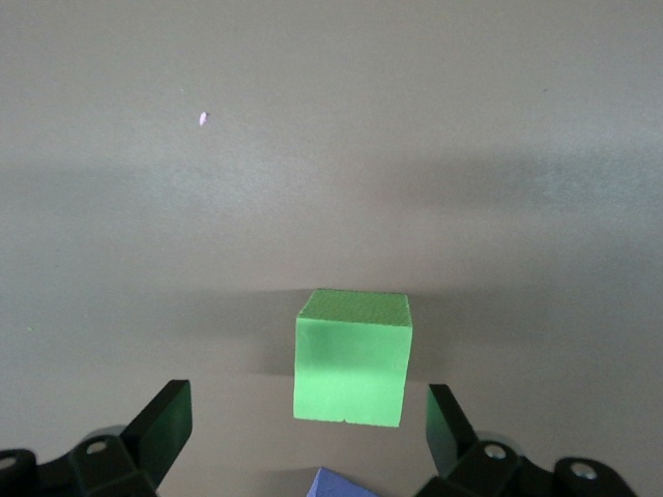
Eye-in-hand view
Input: How far off is the green block from the hand's fingertips in centimetres?
Output: Approximately 5.5 cm.
